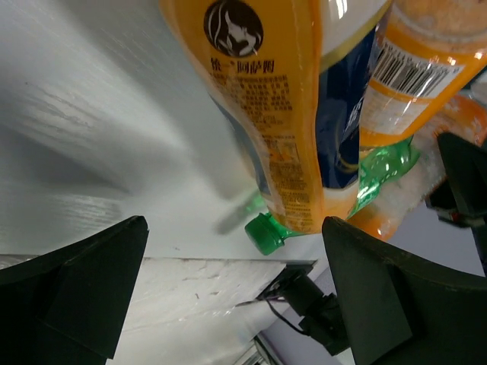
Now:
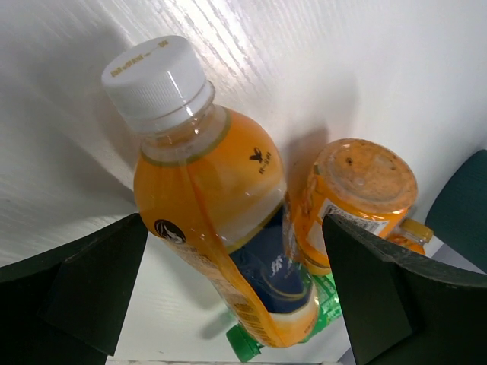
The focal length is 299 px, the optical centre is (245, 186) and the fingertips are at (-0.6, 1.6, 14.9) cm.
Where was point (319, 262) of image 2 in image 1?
[363, 145]
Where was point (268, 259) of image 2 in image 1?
[353, 99]
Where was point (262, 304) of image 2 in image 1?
[320, 176]
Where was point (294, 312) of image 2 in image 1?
[345, 189]
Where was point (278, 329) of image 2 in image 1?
[325, 209]
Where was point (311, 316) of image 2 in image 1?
[355, 196]
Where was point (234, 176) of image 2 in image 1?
out of view
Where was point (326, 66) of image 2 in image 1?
out of view
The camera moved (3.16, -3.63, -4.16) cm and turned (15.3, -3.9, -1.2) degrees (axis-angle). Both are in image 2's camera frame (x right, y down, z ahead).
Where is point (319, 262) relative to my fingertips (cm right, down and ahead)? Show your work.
Same point in image 1: (363, 145)
Lens distortion: small
Corrected for the turn = (363, 145) rotated by (-15.3, 3.9, 1.2) degrees = (387, 228)
Parallax in x = 387 - 319 = 68 px
Pixels from centre = 387 - 245 = 142 px
Depth = (focal length * move right - pixels from centre * move ahead) / parallax = (299 * 3.16 - 142 * (-4.16)) / 68 = (944.84 - (-590.72)) / 68 = 1535.56 / 68 = 22.6 cm
Right of the camera = (x - centre x) * depth / focal length = (319 - 245) * 22.6 / 299 = 5.6 cm
Down from the camera = (y - centre y) * depth / focal length = (262 - 186) * 22.6 / 299 = 5.7 cm
Offset = (right, down, depth) - fingertips = (5.6, 5.7, 22.6) - (-0.6, 1.6, 14.9) = (6.2, 4.1, 7.7) cm
If I closed now, would that point be between the fingertips? no
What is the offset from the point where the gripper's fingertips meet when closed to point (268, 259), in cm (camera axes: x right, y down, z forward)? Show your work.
Same point in image 1: (353, 99)
Lens distortion: small
Corrected for the turn = (353, 99) rotated by (-15.3, 3.9, 1.2) degrees = (373, 182)
Parallax in x = 373 - 268 = 105 px
Pixels from centre = 373 - 245 = 128 px
Depth = (focal length * move right - pixels from centre * move ahead) / parallax = (299 * 3.16 - 128 * (-4.16)) / 105 = (944.84 - (-532.48)) / 105 = 1477.32 / 105 = 14.1 cm
Right of the camera = (x - centre x) * depth / focal length = (268 - 245) * 14.1 / 299 = 1.1 cm
Down from the camera = (y - centre y) * depth / focal length = (259 - 186) * 14.1 / 299 = 3.4 cm
Offset = (right, down, depth) - fingertips = (1.1, 3.4, 14.1) - (-0.6, 1.6, 14.9) = (1.7, 1.8, -0.8) cm
If I closed now, would that point be between the fingertips? yes
